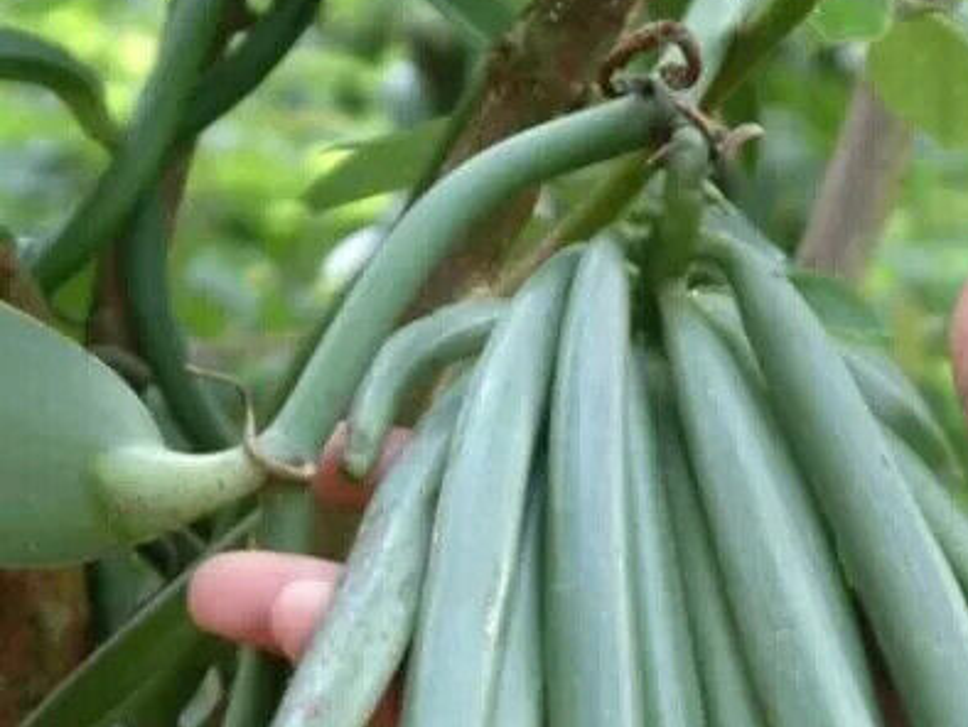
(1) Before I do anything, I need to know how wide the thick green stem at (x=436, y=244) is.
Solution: 0.4 inches
